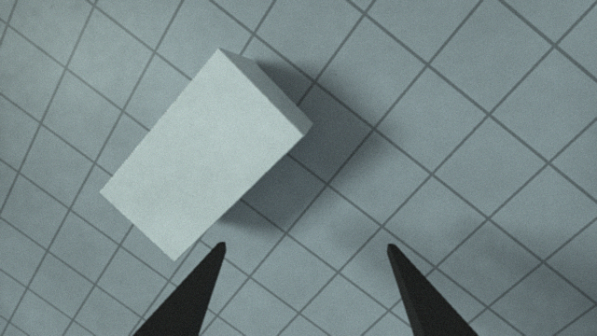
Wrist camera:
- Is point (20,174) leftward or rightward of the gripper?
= left
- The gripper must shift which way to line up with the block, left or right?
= left
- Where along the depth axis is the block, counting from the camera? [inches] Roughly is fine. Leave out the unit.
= 4
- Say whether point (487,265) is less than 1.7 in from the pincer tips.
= No.
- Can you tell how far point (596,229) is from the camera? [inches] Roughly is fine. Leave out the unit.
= 6
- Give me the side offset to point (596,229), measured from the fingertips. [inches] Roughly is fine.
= right: 5
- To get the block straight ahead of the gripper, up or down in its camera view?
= up
